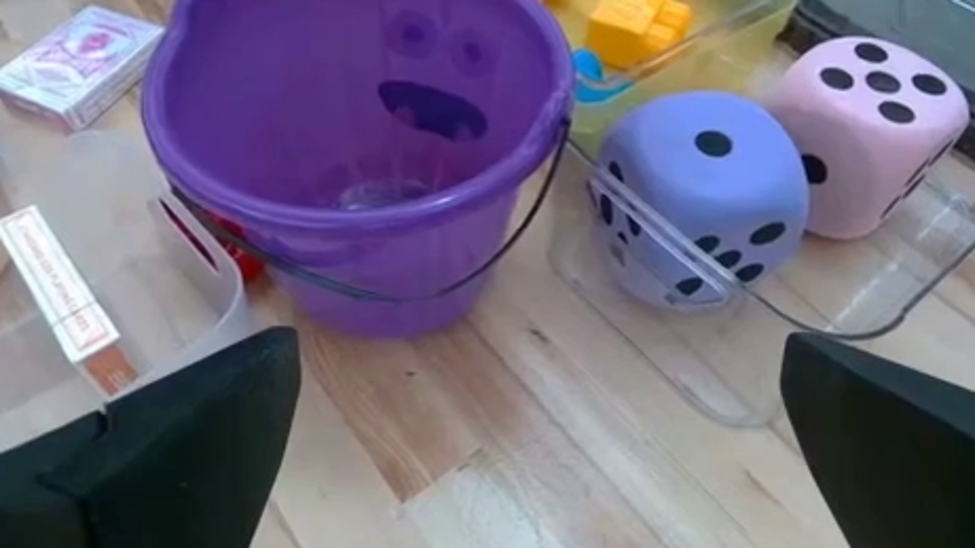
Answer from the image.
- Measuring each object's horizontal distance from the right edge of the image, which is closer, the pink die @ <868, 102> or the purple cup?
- The pink die.
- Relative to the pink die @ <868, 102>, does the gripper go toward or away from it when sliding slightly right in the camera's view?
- Toward.
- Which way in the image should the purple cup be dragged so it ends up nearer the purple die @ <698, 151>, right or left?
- Right.
